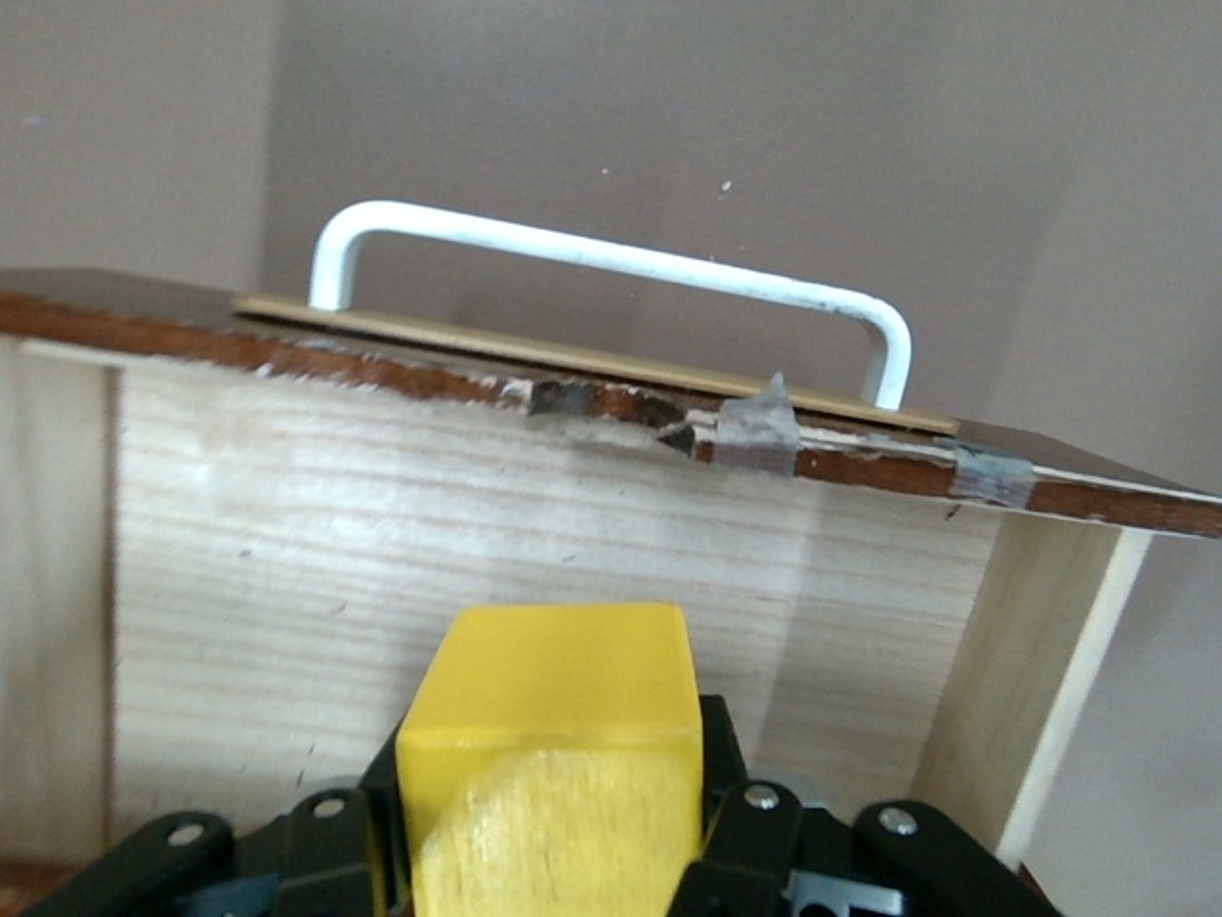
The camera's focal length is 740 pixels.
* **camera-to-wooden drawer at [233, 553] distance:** 24.2 centimetres
